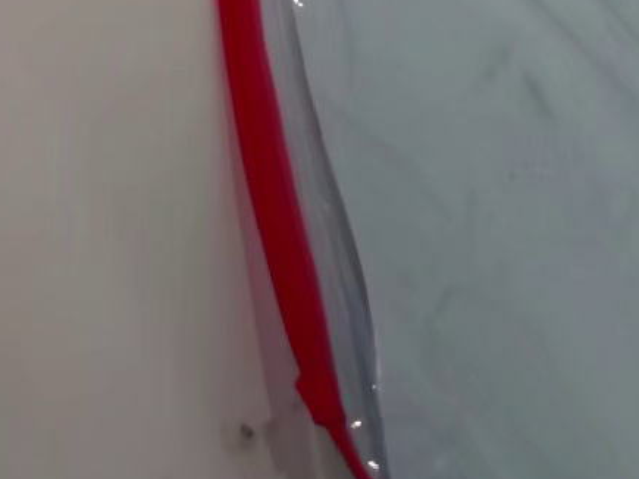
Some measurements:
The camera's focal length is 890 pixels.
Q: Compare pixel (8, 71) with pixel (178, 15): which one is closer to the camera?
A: Pixel (8, 71)
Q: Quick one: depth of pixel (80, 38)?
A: 8.0 inches
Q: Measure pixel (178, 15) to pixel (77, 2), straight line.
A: 1.1 inches
